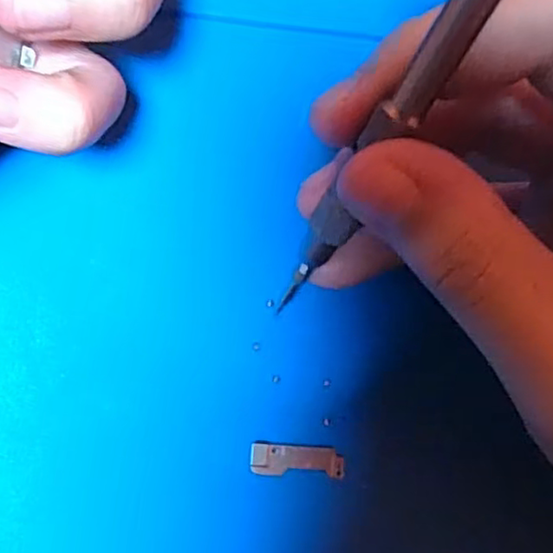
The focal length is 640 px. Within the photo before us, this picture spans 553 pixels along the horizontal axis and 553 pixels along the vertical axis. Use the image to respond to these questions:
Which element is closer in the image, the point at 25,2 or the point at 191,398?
the point at 25,2

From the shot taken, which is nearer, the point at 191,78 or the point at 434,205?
the point at 434,205

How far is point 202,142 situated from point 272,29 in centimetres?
3.6

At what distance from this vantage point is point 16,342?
0.162 metres

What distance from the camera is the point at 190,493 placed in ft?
0.558

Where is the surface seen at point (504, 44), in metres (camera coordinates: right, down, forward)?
(0.042, -0.043, 0.124)

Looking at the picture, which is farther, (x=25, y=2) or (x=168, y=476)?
(x=168, y=476)

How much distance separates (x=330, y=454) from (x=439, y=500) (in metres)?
0.034

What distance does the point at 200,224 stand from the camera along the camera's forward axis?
0.565 feet

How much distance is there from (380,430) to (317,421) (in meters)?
0.018

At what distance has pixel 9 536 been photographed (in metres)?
0.159

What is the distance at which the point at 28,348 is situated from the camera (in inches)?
6.42

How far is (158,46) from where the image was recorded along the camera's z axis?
0.554 feet

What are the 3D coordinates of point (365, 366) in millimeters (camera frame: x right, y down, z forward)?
(24, 25, 175)

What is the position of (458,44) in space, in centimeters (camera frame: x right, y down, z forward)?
(3.2, -4.1, 11.7)

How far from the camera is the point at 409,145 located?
4.86 inches

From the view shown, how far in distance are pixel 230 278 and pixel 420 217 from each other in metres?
0.064

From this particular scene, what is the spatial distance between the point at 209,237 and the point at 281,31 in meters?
0.059

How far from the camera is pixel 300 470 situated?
0.564 ft

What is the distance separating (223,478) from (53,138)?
0.098 m

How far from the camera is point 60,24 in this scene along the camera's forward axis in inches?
4.91
